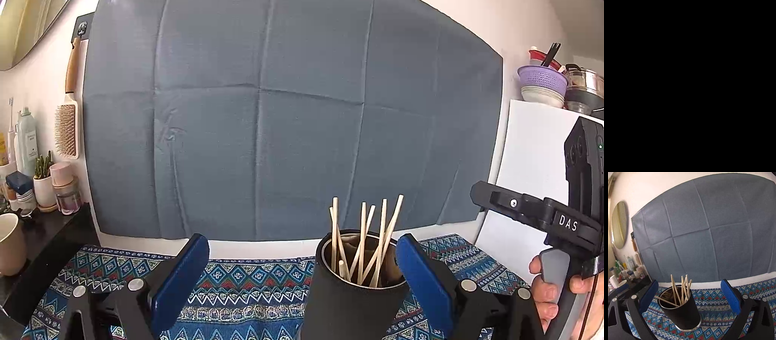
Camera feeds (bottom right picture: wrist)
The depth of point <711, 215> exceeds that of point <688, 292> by 12.3 cm.
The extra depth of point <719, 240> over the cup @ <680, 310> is 19.9 cm.
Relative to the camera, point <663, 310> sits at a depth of 17.0 cm.
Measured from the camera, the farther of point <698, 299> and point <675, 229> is point <675, 229>.
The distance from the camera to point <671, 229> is 41.6 cm.
